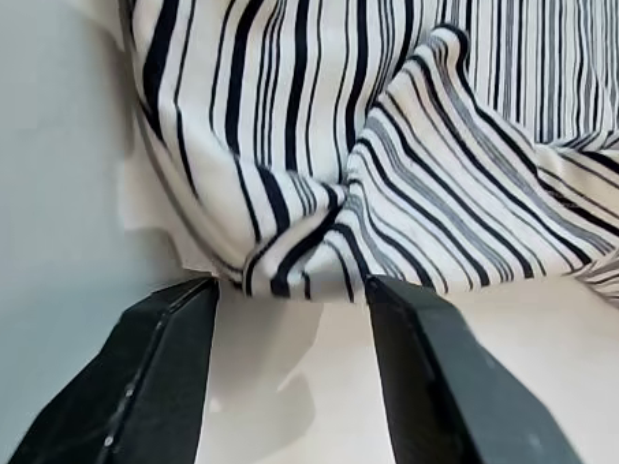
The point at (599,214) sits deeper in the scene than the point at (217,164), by 0.076m.
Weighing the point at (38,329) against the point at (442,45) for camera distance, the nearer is the point at (38,329).
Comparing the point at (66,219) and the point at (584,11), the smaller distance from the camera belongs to the point at (66,219).
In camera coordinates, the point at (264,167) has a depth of 0.103m.
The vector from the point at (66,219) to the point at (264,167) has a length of 0.045m.
